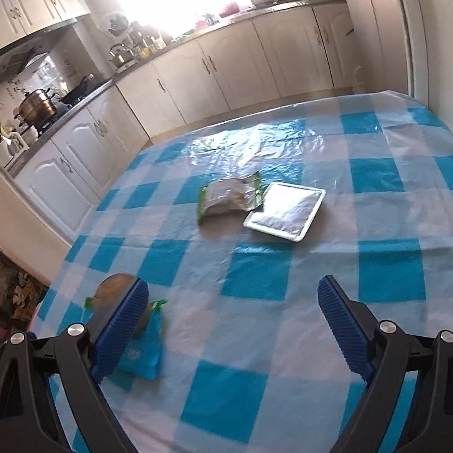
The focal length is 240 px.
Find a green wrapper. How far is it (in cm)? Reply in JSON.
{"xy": [230, 196], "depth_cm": 24.6}
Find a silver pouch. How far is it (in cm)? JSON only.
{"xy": [286, 211], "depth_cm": 21.6}
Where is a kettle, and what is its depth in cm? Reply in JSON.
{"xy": [119, 54], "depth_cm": 160.2}
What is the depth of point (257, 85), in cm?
151.6
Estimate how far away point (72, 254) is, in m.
0.329
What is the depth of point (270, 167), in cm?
28.5
